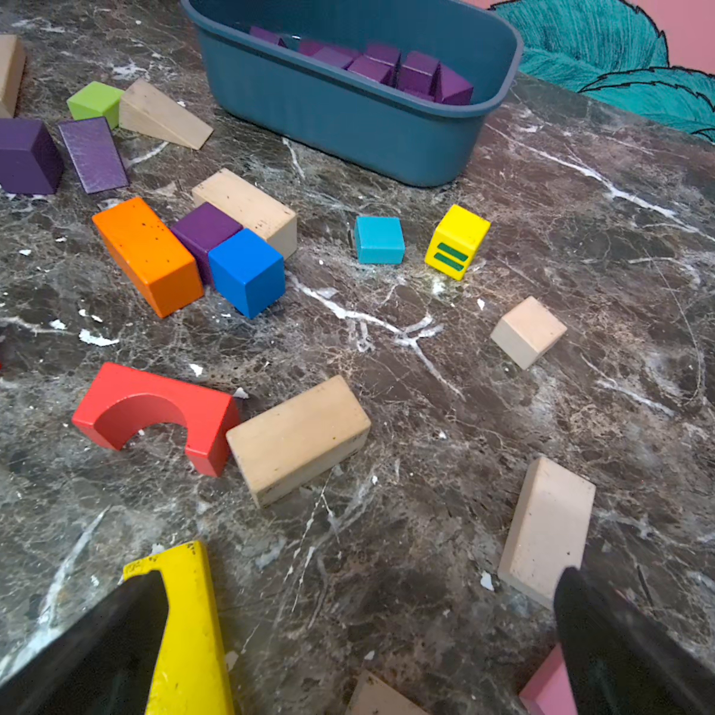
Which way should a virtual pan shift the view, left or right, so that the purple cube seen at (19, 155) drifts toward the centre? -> left
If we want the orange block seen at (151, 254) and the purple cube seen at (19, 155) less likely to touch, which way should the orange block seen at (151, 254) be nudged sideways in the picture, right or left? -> right
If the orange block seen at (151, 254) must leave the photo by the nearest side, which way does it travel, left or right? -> left
